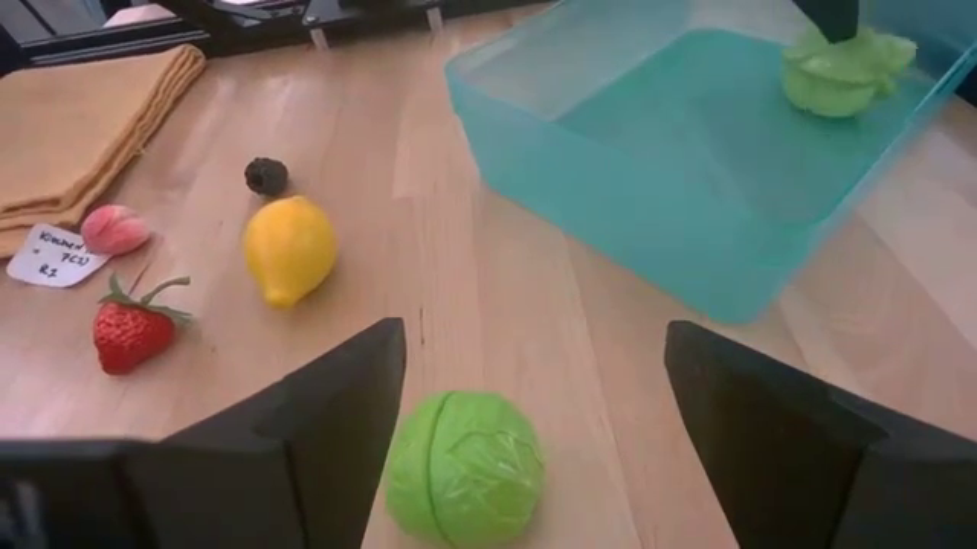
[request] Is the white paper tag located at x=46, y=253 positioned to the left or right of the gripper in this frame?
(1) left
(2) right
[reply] 1
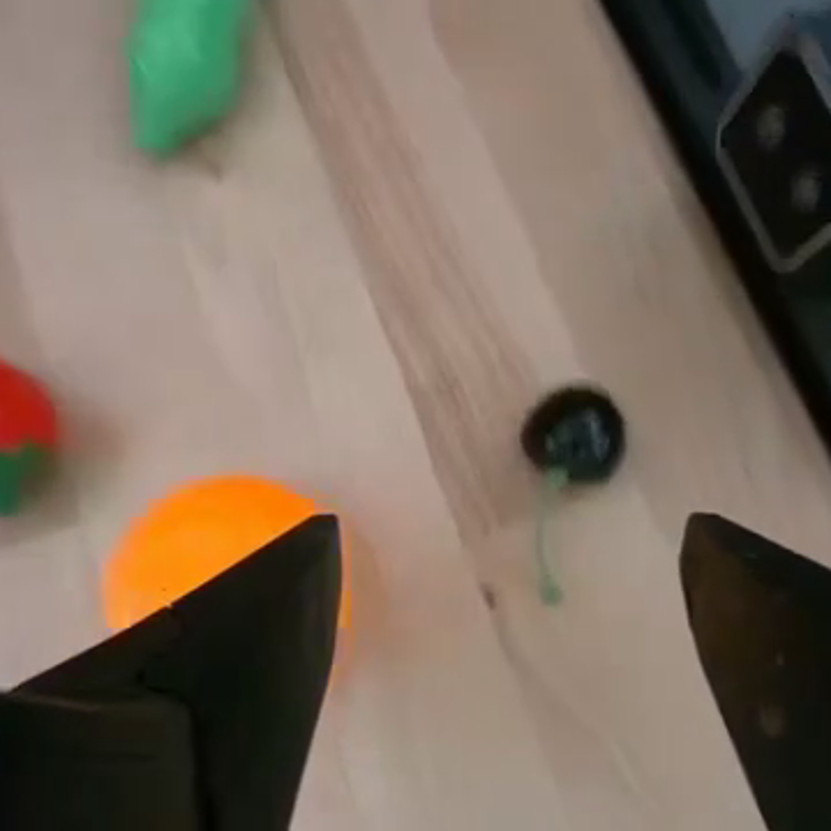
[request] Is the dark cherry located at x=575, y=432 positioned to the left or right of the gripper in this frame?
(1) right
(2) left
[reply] 1
